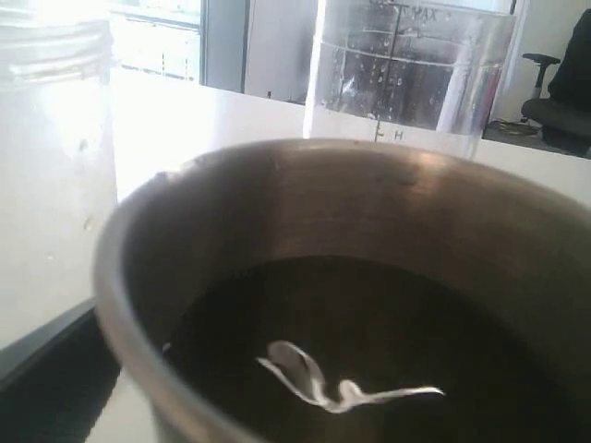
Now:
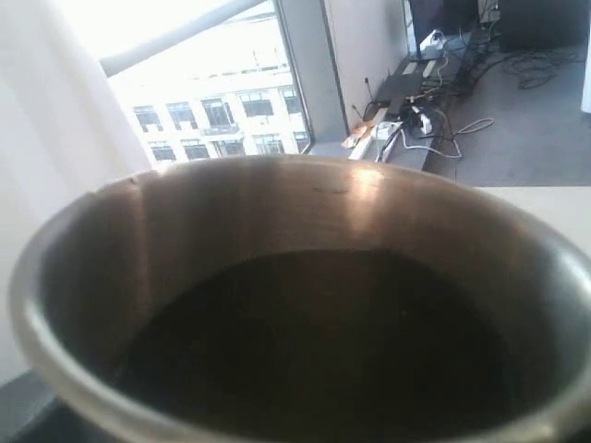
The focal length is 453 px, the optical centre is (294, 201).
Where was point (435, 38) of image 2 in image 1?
hidden
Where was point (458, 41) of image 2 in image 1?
hidden
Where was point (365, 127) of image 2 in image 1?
hidden
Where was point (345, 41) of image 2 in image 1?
[260, 51]
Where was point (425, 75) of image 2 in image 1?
hidden
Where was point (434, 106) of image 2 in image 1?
hidden
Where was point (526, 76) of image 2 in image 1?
hidden
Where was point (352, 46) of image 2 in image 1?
[265, 58]
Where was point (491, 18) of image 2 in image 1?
hidden
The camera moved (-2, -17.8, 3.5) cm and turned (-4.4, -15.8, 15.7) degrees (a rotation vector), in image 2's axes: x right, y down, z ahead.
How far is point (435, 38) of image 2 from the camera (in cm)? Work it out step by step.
Same point in image 1: hidden, so can't triangulate
Depth by eye ≈ 306.9 cm
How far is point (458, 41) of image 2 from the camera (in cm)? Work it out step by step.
Same point in image 1: hidden, so can't triangulate
Depth by eye ≈ 306.2 cm
